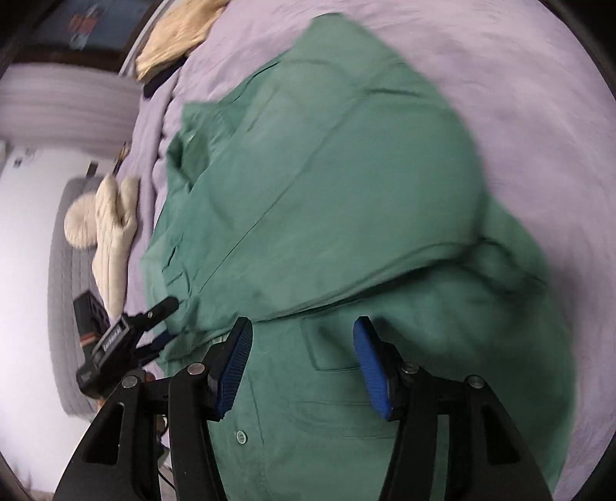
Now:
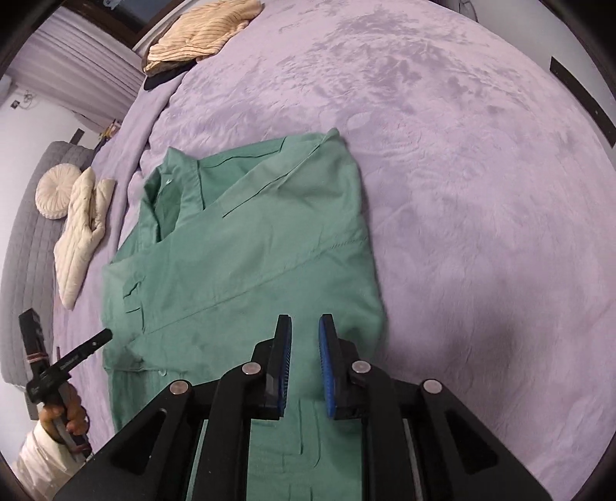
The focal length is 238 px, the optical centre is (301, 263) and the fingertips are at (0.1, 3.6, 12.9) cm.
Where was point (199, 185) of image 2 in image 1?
[225, 119]
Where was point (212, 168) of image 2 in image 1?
[236, 100]
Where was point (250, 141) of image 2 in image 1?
[268, 60]
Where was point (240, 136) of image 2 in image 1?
[256, 64]
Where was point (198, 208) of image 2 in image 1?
[228, 139]
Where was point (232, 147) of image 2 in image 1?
[251, 73]
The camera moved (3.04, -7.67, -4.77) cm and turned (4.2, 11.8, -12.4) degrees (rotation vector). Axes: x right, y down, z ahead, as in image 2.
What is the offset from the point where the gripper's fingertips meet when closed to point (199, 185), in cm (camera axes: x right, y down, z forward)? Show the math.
In image 1: (225, 119)
Lens distortion: too large to triangulate
Depth ≈ 26.9 cm
Right of the camera ≈ -12.8 cm
Down from the camera ≈ -9.7 cm
From the fingertips = (right, down, depth) - fingertips = (-12.8, -9.7, 26.9) - (0.1, 3.6, 12.9) = (-12.9, -13.3, 14.0) cm
If I closed now, would that point be between the fingertips? no
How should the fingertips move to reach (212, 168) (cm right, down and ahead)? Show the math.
In image 1: (236, 100)
Lens distortion: too large to triangulate
Depth ≈ 26.4 cm
Right of the camera ≈ -11.1 cm
Down from the camera ≈ -11.8 cm
From the fingertips = (right, down, depth) - fingertips = (-11.1, -11.8, 26.4) - (0.1, 3.6, 12.9) = (-11.2, -15.4, 13.5) cm
If I closed now, would that point be between the fingertips? no
